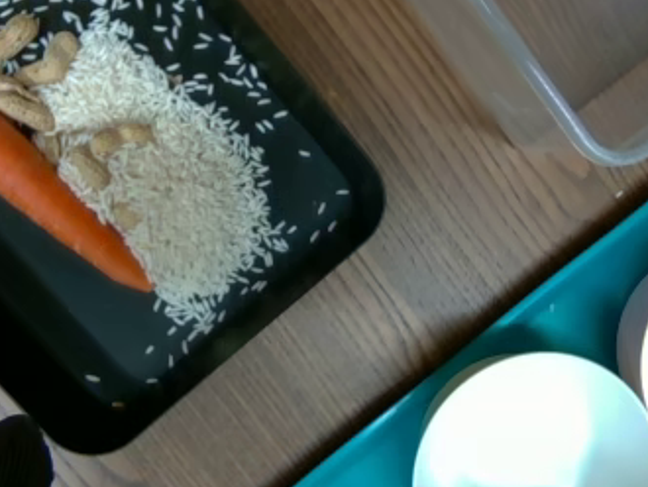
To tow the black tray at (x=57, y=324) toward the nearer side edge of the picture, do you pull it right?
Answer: no
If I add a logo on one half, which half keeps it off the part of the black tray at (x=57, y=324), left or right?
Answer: right
